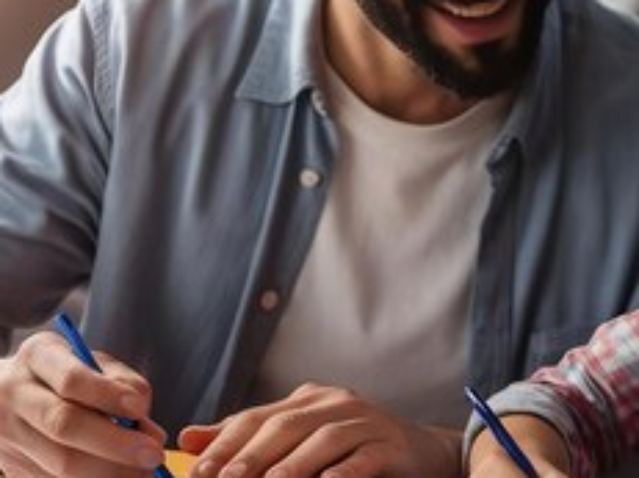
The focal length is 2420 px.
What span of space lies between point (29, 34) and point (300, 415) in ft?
7.56

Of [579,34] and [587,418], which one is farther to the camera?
[579,34]

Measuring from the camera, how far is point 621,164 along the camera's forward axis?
85.2 inches

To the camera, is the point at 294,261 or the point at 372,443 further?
the point at 294,261

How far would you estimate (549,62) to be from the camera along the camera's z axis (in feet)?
7.18

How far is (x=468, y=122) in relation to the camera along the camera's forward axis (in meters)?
2.18

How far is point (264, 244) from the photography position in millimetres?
2157

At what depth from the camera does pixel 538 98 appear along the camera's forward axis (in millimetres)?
2168

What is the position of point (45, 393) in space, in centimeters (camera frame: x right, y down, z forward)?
(-19, 11, 171)

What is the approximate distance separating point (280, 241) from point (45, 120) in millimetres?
242

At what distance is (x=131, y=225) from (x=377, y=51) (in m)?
0.27

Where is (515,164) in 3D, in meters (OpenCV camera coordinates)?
(0.18, -0.07, 2.16)

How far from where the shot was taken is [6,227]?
7.08 feet

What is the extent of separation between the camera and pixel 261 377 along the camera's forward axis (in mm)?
2179

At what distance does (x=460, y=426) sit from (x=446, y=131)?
0.87 ft

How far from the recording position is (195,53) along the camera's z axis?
2222 mm

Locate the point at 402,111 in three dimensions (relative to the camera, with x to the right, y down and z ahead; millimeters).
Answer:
(76, -117, 2212)

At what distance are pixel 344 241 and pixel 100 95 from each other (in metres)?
0.26

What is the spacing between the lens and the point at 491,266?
7.04 feet

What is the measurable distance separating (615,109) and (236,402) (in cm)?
43

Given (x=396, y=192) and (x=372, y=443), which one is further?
(x=396, y=192)
